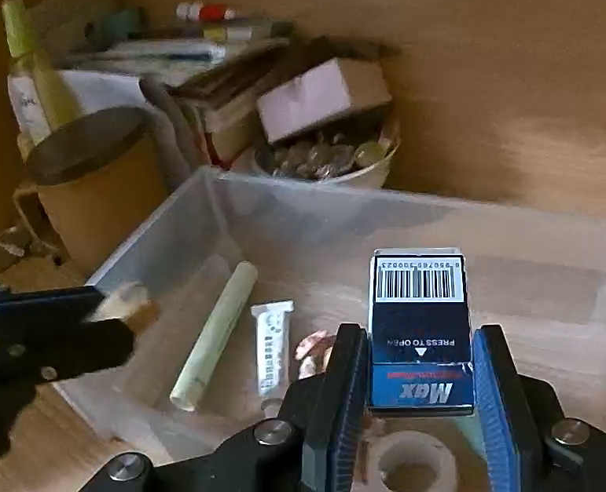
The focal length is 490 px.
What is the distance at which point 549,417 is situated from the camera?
3.02 inches

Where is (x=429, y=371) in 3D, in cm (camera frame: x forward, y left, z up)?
(11.6, -3.1, -3.2)

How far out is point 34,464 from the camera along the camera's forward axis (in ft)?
0.798

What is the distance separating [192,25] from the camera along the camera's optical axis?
406 mm

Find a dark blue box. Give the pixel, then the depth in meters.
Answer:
(422, 337), 0.121 meters

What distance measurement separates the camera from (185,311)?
301mm

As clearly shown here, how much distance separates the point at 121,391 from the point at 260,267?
5.09 inches

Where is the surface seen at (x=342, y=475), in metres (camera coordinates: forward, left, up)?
(0.076, -0.005, -0.039)

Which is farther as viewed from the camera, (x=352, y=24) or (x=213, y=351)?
(x=352, y=24)

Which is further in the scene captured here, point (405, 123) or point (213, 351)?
point (405, 123)

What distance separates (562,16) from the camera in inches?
10.02

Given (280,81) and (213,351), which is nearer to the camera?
(213,351)

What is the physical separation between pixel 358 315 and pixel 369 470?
0.117 m

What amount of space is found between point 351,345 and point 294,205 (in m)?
0.184

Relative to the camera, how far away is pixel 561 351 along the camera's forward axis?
0.777ft

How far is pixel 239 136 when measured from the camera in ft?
1.153

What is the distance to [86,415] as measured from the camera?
23.5 cm

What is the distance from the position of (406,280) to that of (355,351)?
3.3cm
